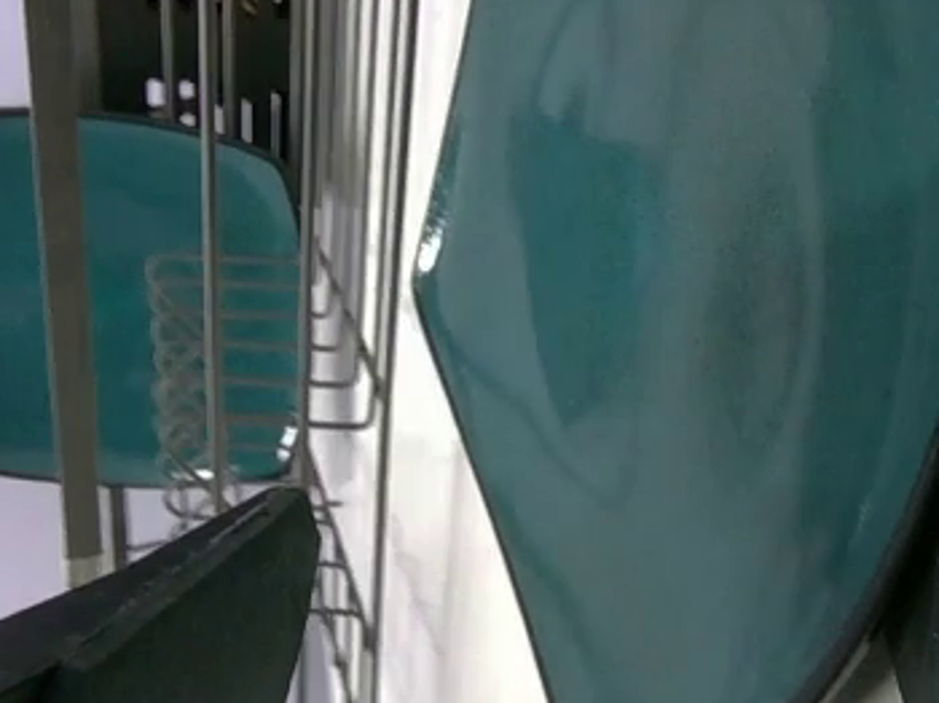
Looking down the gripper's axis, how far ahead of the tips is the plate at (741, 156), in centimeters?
4.2 cm
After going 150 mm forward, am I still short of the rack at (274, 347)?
yes
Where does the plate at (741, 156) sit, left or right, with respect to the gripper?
right
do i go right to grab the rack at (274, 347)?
no
